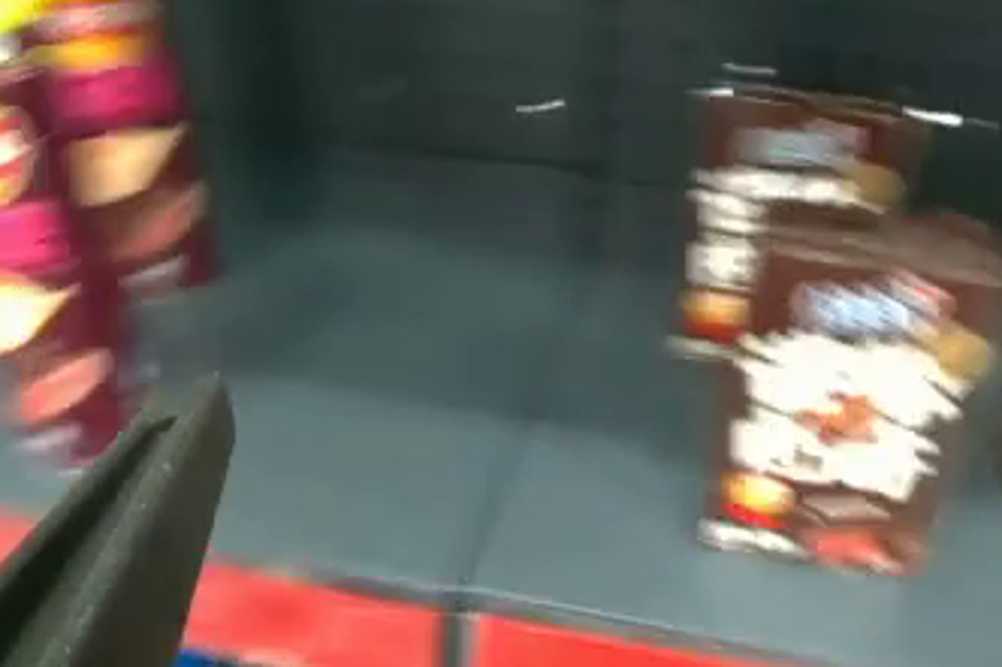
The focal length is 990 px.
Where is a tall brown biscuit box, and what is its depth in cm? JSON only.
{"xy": [891, 306], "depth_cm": 33.7}
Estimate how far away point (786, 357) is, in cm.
35.6
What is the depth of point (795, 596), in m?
0.416
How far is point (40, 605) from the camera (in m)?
0.085
